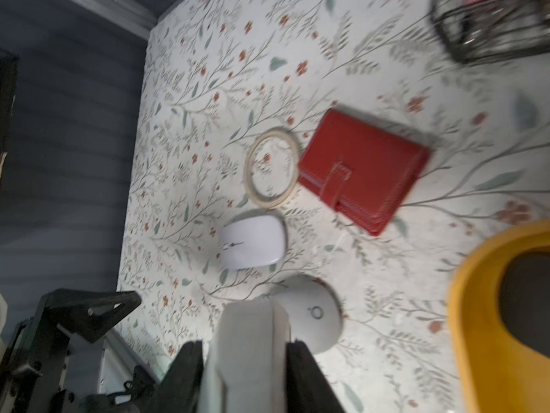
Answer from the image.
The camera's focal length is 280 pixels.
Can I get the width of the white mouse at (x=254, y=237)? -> Something like 5.5cm.
